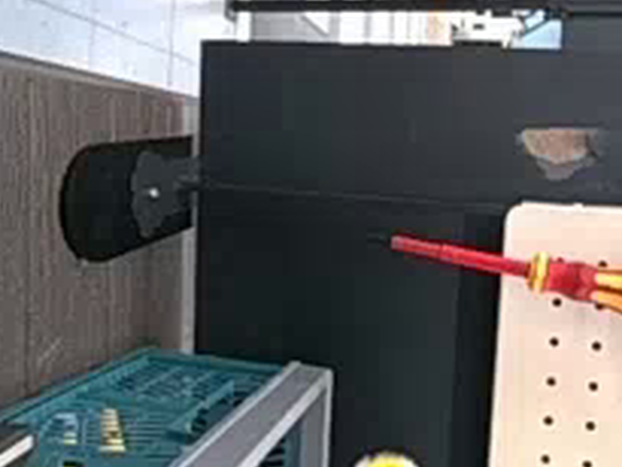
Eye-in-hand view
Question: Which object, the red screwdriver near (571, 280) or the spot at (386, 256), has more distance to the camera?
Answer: The spot at (386, 256).

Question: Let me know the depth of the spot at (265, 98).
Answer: 559 mm.

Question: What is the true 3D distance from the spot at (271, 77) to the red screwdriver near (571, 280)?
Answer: 305 mm.

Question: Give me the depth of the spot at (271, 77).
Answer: 557 mm.

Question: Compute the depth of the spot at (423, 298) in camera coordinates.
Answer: 537 mm.

